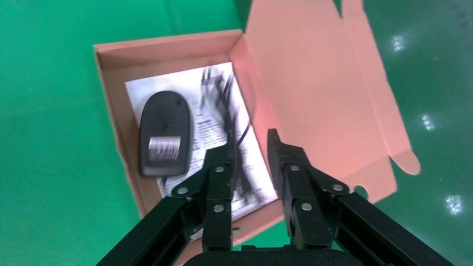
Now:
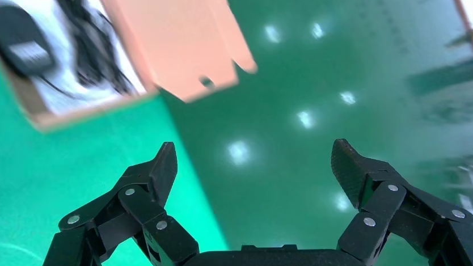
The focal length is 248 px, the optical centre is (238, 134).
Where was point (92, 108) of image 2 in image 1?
hidden
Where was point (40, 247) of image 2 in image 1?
out of view
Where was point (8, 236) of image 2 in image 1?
out of view
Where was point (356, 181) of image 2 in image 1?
on the gripper
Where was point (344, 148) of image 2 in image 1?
on the gripper
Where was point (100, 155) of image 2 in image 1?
out of view
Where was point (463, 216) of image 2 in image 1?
on the gripper
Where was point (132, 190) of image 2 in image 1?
on the gripper
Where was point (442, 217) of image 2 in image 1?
on the gripper
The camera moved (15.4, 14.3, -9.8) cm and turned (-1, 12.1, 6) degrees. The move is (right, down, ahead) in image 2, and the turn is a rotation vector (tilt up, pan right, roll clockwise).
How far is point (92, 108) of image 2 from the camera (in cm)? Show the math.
Match in image 1: hidden, so can't triangulate
Estimated depth ≈ 41.2 cm
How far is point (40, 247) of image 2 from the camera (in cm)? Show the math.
Match in image 1: out of view, so can't triangulate
Estimated depth ≈ 33.6 cm
